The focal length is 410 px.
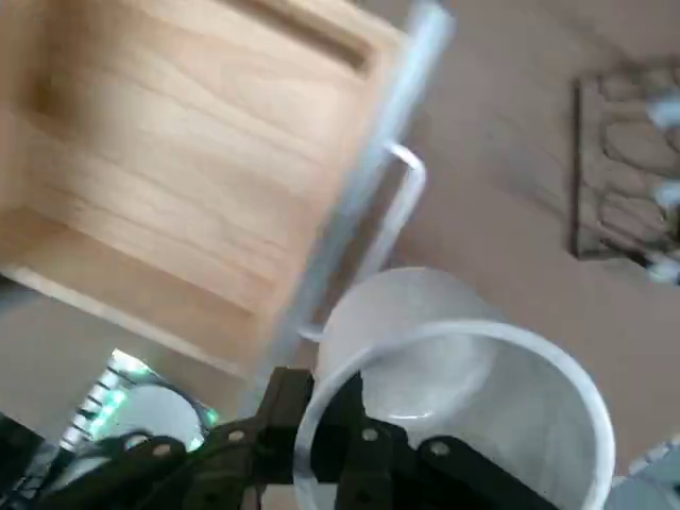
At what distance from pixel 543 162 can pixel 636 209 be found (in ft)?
0.462

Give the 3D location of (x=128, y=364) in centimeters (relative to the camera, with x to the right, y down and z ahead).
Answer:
(-35.8, 17.6, 67.9)

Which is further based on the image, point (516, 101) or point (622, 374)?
point (622, 374)

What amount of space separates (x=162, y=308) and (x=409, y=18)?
421 millimetres

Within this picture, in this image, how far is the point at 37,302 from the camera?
65.2cm

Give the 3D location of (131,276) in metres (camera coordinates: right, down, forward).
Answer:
(-0.202, 0.016, 0.389)

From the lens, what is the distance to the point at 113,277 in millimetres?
377

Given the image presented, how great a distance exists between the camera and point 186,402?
68.0 cm

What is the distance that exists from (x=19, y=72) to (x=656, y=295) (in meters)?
0.764

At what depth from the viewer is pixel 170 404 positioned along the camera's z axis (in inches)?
26.84

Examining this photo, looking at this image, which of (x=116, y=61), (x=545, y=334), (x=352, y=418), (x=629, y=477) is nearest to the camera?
(x=352, y=418)

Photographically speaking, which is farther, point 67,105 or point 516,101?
point 516,101

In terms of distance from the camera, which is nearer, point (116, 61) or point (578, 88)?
point (116, 61)

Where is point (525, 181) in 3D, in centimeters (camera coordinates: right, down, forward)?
(23.5, -10.1, 52.9)

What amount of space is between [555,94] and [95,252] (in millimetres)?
540

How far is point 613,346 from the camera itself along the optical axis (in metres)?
0.597

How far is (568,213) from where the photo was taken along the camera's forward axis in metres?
0.538

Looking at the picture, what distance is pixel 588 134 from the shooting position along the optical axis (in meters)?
0.504

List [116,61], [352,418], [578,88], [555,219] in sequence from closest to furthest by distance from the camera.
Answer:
[352,418]
[116,61]
[578,88]
[555,219]

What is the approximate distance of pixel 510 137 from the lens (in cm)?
51.2

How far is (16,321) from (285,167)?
1.950 feet

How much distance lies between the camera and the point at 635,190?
0.521 m
